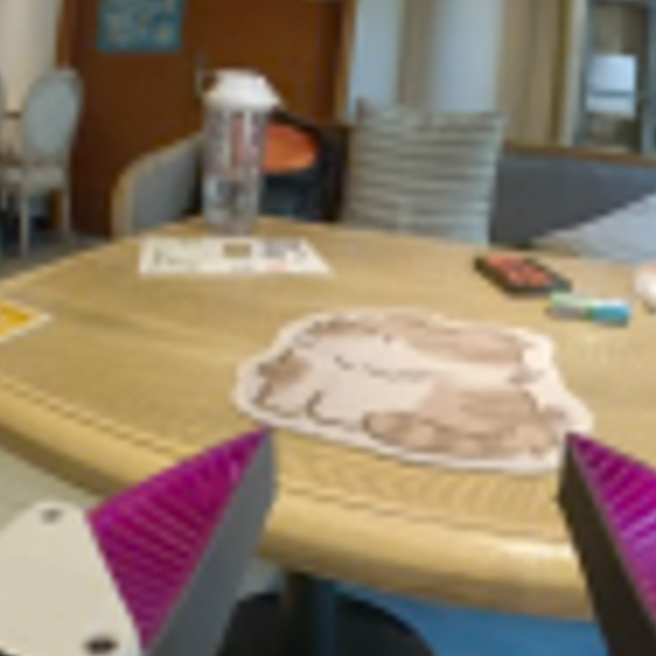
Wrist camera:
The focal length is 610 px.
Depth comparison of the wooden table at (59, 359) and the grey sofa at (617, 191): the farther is the grey sofa.
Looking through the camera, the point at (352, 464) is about 1 ft away.
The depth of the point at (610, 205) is 5 ft.
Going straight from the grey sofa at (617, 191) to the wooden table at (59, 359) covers 5 ft.
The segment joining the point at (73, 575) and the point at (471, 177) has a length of 5 ft.
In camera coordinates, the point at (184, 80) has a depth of 10 ft.
